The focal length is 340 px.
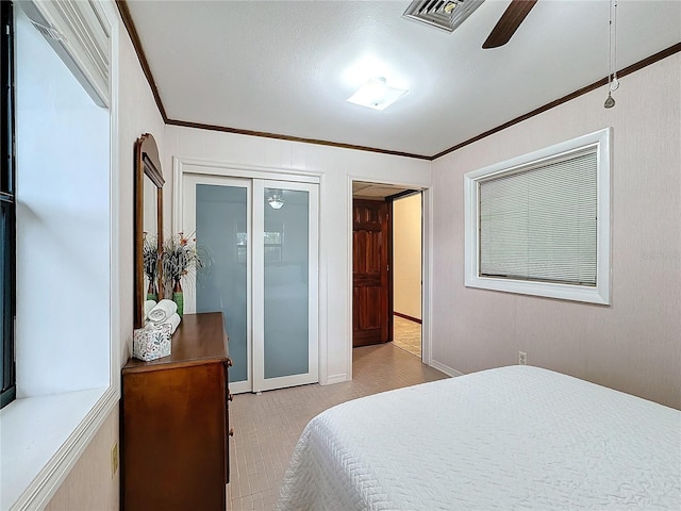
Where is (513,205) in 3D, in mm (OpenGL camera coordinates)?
(1560, 446, -3061)

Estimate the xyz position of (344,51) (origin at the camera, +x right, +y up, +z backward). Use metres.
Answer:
(0.02, 1.13, -1.88)

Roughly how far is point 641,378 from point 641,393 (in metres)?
0.09

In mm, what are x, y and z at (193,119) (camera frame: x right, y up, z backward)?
(-1231, 1133, -2832)

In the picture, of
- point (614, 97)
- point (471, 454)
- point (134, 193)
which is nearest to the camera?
point (471, 454)

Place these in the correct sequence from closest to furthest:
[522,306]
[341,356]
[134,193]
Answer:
[134,193] → [522,306] → [341,356]

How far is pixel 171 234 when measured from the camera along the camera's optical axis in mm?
2820

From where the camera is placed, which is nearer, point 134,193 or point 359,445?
point 359,445

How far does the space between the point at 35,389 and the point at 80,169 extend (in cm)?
78

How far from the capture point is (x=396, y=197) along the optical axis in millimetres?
5043

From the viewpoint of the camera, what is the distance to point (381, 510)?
0.89 metres

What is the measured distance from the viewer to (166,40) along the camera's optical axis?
5.90ft

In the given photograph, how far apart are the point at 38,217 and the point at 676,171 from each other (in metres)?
3.01

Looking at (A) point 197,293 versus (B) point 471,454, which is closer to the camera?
(B) point 471,454

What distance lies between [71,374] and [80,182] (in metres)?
0.69

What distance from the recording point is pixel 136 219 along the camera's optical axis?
65.7 inches

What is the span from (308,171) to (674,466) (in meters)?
3.03

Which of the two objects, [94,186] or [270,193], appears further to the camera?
[270,193]

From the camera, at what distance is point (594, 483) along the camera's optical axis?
95cm

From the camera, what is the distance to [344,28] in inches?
66.7

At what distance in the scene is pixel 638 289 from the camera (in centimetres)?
206

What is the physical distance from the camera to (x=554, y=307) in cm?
260

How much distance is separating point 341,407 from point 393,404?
0.22 metres
